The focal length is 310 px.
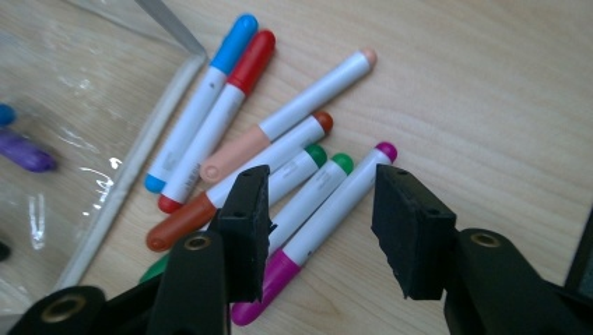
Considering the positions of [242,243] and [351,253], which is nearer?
[242,243]

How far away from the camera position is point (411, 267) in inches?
2.90

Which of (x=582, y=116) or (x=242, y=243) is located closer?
(x=242, y=243)

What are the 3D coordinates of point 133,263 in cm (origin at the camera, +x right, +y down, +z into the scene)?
(-10.4, 6.1, 19.3)

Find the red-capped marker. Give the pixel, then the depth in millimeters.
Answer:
(220, 116), 193 millimeters

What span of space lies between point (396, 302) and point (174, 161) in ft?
0.519

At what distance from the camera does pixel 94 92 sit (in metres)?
0.221

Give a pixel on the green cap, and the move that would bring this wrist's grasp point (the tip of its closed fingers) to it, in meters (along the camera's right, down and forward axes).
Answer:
(344, 162), offset (0.020, -0.009, 0.068)

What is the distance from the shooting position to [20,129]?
22.0 centimetres

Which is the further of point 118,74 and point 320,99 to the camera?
point 118,74

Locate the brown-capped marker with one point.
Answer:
(220, 193)

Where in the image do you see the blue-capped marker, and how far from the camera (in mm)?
(199, 105), 196 mm

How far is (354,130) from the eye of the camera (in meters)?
0.198

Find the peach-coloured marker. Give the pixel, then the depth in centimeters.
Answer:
(294, 110), 19.0 centimeters

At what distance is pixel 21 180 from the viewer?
210mm

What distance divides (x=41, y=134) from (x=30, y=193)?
0.140 feet

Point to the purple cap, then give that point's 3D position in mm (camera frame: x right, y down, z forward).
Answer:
(279, 277), at (-9, 62, 170)

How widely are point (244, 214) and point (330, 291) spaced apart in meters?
0.126

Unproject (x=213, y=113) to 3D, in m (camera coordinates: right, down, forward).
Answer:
(-0.053, -0.034, 0.193)

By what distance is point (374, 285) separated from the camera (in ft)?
0.581

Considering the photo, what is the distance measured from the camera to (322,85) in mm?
192

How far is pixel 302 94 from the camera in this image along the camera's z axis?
0.192 meters

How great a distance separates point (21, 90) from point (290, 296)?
0.248 m
